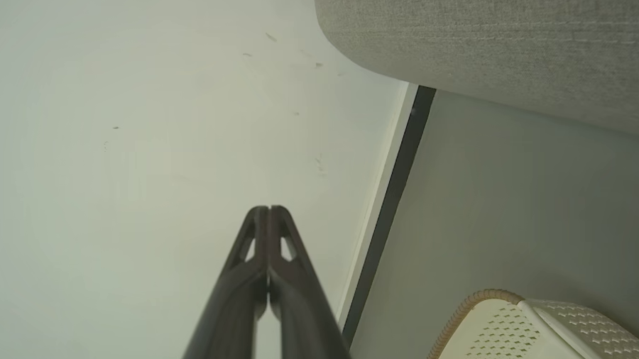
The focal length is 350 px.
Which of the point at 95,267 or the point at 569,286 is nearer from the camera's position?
the point at 569,286

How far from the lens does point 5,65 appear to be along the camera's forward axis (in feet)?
1.58

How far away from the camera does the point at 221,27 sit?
564 mm

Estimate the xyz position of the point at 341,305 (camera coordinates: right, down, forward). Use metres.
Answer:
(0.059, 0.329, 0.875)

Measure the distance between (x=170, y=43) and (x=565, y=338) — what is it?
2.101 ft

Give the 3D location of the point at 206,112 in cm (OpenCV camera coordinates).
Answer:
(-20.2, -12.1, 60.8)

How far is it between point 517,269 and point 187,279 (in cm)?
62.8

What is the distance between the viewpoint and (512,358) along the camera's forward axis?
494mm

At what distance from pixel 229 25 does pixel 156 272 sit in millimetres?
517

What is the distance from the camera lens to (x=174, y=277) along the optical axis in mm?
713

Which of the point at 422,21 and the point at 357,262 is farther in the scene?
the point at 357,262

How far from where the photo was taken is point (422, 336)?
0.69 metres

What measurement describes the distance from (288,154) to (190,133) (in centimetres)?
19.1

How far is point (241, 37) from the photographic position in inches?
22.82

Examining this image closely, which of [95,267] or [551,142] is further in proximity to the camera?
[95,267]

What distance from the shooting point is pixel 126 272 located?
2.218 ft

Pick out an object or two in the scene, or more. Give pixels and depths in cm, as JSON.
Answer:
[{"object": "seat", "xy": [538, 16], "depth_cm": 17.7}]

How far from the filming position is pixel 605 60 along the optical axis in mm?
163
